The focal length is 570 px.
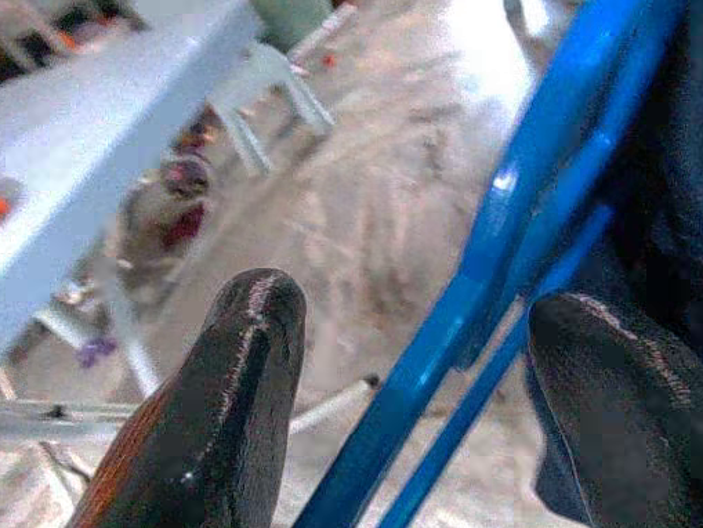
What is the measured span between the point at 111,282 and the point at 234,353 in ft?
2.234

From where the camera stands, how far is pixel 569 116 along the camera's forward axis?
0.361 ft

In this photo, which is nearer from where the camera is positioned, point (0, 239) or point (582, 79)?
point (582, 79)

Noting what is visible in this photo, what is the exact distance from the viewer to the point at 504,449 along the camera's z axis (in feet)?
3.005

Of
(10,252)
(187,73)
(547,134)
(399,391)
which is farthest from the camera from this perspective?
(187,73)

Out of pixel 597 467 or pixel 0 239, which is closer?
pixel 597 467

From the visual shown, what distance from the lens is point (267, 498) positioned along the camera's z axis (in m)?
0.082

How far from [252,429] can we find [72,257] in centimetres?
46.9

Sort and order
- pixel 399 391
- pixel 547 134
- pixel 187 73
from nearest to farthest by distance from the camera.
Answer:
pixel 399 391, pixel 547 134, pixel 187 73

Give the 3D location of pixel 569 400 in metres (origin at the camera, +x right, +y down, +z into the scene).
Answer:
(0.034, 0.021, 0.083)

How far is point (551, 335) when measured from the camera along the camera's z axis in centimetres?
9.5

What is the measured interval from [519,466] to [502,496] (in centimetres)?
5.7

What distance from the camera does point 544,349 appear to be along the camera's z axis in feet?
0.318

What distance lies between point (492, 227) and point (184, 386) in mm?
62

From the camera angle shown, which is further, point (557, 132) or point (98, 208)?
point (98, 208)

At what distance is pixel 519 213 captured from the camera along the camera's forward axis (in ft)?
0.333

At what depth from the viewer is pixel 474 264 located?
0.101 meters

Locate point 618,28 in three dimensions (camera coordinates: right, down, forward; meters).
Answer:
(0.054, -0.048, 0.110)

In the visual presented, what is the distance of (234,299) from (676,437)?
64 mm

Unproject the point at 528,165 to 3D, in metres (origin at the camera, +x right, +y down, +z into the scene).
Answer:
(0.034, -0.019, 0.107)

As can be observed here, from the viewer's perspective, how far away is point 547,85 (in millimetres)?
114

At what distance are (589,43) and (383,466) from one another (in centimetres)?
9.0

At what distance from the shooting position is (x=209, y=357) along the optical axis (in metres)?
0.072
